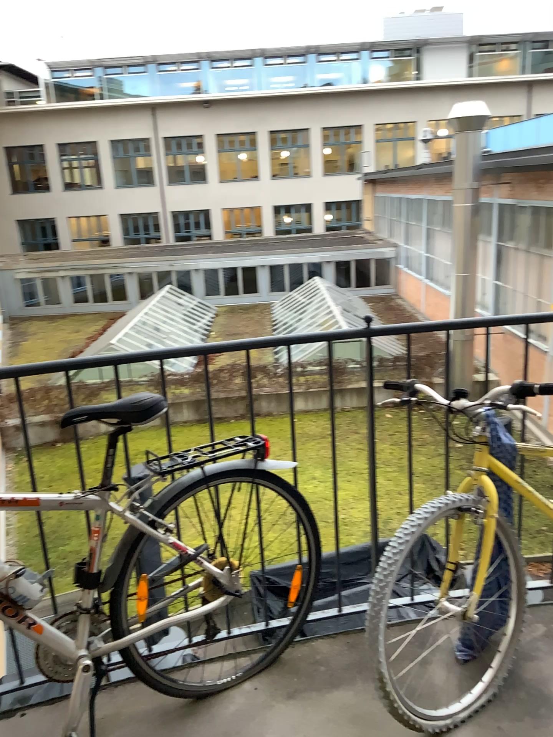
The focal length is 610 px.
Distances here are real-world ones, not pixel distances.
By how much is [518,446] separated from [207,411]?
935mm

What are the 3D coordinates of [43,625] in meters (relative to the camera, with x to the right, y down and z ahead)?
(-0.61, 0.69, 1.60)

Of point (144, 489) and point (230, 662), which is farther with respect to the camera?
point (230, 662)

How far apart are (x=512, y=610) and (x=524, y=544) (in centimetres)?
20

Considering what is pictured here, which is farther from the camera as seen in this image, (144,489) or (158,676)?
(158,676)

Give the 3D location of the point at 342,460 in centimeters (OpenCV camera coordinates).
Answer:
(22, 33, 199)

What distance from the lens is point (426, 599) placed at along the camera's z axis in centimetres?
198

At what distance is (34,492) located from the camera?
1.57 metres

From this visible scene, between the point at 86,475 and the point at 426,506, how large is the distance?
0.93m

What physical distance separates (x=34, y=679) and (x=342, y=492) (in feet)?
3.40

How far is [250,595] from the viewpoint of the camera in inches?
75.9

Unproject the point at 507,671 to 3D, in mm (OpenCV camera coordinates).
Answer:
(696, 933, 1840)

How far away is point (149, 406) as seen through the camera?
5.28ft

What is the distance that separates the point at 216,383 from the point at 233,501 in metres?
0.38

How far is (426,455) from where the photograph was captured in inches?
80.4

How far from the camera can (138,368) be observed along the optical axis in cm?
177

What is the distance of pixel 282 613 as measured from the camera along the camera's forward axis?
1.93 metres

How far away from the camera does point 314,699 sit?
1765 mm

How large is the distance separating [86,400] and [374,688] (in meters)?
1.10

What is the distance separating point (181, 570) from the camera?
71.5 inches
